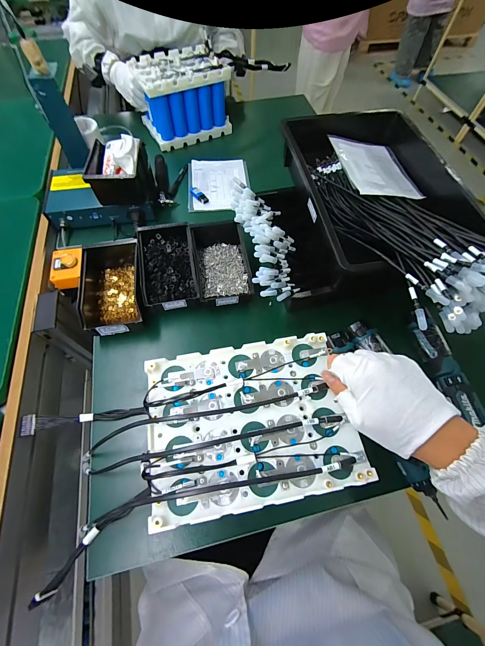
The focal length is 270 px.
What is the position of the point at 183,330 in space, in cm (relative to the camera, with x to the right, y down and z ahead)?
(-11.5, 1.4, 53.0)

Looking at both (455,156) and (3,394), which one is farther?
(455,156)

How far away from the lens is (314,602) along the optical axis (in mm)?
328

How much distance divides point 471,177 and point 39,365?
2879mm

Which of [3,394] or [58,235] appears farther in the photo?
[58,235]

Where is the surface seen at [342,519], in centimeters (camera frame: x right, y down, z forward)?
(16.6, 32.9, 45.3)

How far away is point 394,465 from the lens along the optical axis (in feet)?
1.367

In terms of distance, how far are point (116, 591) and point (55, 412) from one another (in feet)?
1.475

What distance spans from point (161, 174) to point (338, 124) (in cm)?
45.0

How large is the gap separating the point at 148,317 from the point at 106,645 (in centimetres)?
68.6

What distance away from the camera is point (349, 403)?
299mm

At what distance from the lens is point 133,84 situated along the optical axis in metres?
0.744

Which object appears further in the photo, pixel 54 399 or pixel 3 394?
pixel 54 399

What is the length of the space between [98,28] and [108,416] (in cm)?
110.2

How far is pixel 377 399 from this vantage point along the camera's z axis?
10.89 inches

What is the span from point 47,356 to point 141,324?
18.7 centimetres

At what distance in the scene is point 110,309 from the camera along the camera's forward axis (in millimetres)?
525

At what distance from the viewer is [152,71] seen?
72.2 cm

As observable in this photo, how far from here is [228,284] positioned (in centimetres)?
52.9

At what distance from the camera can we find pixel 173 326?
20.73 inches

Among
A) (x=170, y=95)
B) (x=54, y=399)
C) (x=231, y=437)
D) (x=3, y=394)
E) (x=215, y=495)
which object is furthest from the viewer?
(x=170, y=95)

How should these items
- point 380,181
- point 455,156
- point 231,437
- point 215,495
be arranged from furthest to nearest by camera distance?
point 455,156 > point 380,181 > point 231,437 > point 215,495

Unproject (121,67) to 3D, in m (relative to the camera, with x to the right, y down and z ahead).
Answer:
(-0.345, -0.727, 0.771)
